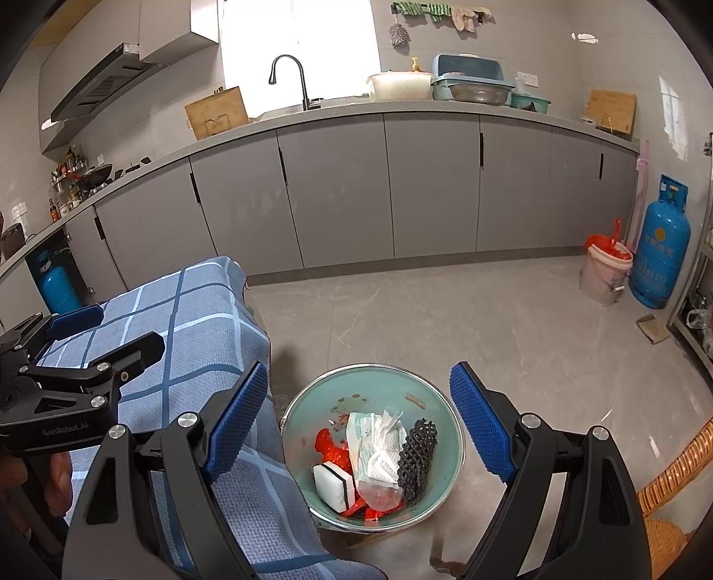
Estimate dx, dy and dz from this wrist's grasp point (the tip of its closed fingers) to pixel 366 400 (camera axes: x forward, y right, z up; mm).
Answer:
(271, 14, -127)

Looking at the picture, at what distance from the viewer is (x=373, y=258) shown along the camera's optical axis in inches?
49.26

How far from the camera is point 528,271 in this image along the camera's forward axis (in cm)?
117.7

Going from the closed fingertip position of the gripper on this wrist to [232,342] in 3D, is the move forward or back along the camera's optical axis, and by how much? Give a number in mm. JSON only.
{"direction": "forward", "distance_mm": 178}

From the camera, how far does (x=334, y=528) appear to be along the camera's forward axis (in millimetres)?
205

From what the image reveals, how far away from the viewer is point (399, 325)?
1005 millimetres

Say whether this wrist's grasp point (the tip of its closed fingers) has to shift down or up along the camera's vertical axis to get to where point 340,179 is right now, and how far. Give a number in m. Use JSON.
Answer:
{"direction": "up", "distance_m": 0.492}

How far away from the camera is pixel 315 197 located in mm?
1082

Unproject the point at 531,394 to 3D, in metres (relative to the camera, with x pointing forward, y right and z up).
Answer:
(0.672, 0.527, -0.304)

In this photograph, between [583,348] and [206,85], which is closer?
[583,348]

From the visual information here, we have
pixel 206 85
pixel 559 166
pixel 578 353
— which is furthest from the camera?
pixel 206 85

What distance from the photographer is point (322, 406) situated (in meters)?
0.37

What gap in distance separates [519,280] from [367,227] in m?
0.75

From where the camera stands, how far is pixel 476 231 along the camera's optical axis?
1.17m

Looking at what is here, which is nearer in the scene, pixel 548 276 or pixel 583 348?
pixel 583 348

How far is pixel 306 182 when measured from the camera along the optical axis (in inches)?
41.11

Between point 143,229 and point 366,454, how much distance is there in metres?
1.49

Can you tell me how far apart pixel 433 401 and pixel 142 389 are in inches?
14.47

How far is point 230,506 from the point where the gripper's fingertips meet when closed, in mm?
154

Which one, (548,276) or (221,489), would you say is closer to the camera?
(221,489)

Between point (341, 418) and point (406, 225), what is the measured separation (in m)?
0.93

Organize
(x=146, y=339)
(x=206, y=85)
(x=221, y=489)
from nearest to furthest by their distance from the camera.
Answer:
1. (x=146, y=339)
2. (x=221, y=489)
3. (x=206, y=85)

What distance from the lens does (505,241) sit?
3.923 ft

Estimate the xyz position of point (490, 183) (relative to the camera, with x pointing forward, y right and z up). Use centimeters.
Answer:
(103.4, 58.2, 47.8)

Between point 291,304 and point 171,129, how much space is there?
145.9cm

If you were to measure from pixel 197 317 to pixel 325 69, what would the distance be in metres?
1.56

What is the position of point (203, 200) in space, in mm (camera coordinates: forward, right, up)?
(1057, -689, 418)
